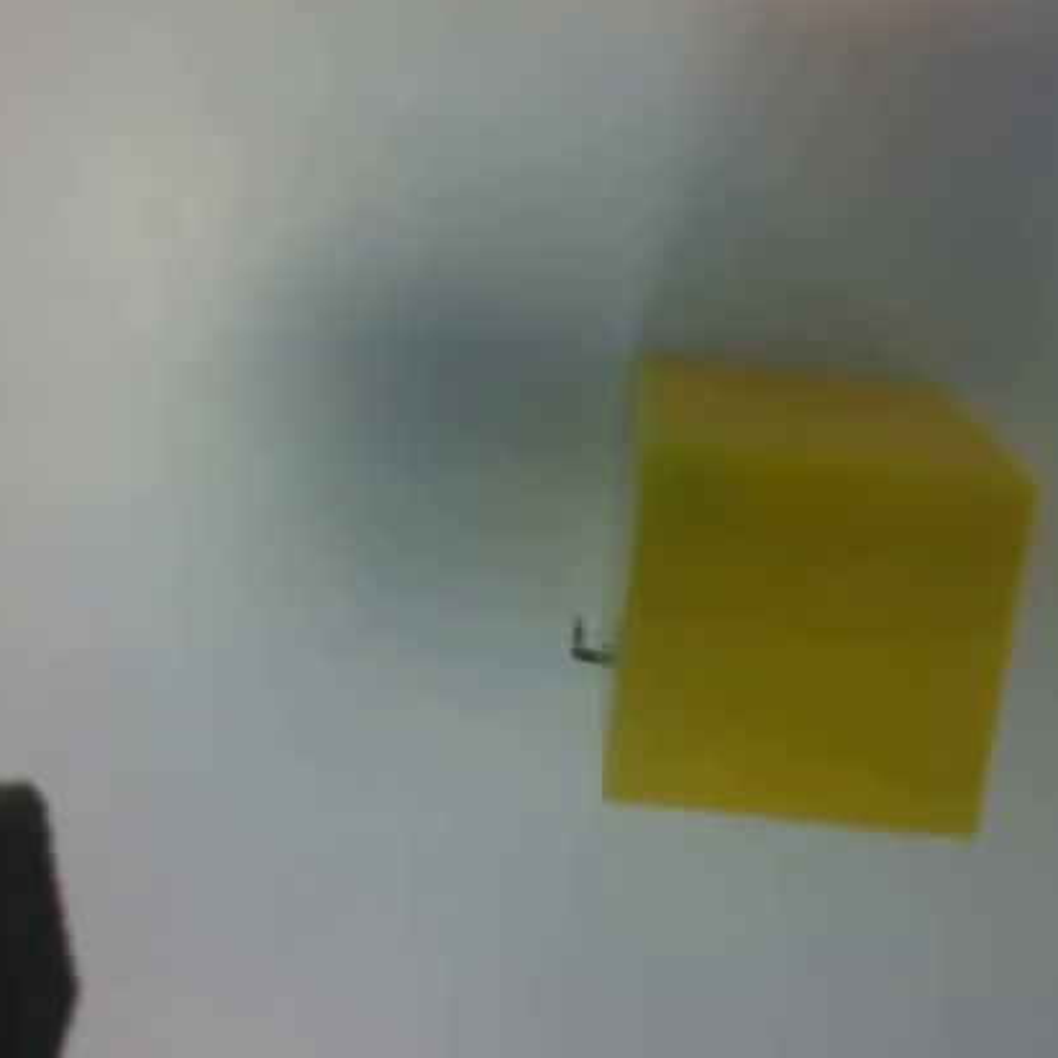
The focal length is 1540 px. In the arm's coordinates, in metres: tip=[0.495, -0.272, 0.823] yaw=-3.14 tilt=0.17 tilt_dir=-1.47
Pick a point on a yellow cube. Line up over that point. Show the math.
Yellow cube: at (808, 590)
Spot straight below the gripper: (647, 678)
Gap right in the image ≈ 0.016 m
Gap up in the image ≈ 0.010 m
Image right, in the arm's axes = (cos(yaw), sin(yaw)) = (cos(-3.14), sin(-3.14)) = (-1.000, -0.002)
Image up, in the arm's axes = (-sin(yaw), cos(yaw)) = (0.002, -1.000)
Move = gap right × image right + gap up × image up = 0.016 × (-1.000, -0.002) + 0.010 × (0.002, -1.000) = (-0.016, -0.010) m
New position = tip + move = (0.495, -0.272) + (-0.016, -0.010) = (0.479, -0.282) m
Distance to move = √((-0.016)² + (-0.010)²) = 0.019 m
Lined up before moving (within 0.02 m)? 0.019 < 0.02, so yes
